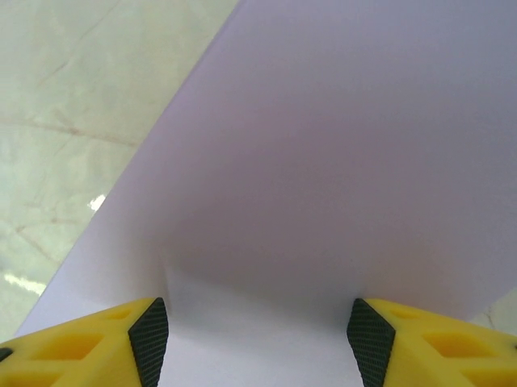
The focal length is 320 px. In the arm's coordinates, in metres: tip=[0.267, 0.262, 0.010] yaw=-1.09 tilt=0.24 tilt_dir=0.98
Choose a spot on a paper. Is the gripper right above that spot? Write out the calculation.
Paper: pixel (329, 163)
Where the gripper would land: (260, 311)
Gap right in the picture ≈ 0.018 m
Gap up in the picture ≈ 0.045 m
Picture right, in the arm's axes = (cos(yaw), sin(yaw)) = (cos(-1.09), sin(-1.09)) = (0.462, -0.887)
Picture up, in the arm's axes = (-sin(yaw), cos(yaw)) = (0.887, 0.462)
Move = gap right * picture right + gap up * picture up = 0.018 * (0.462, -0.887) + 0.045 * (0.887, 0.462) = (0.048, 0.005) m
Target = tip + move = (0.267, 0.262) + (0.048, 0.005) = (0.315, 0.267) m
Distance to move = sqrt(0.048^2 + 0.005^2) = 0.048 m
Lined up (within 0.02 m)? 0.048 >= 0.02, so no
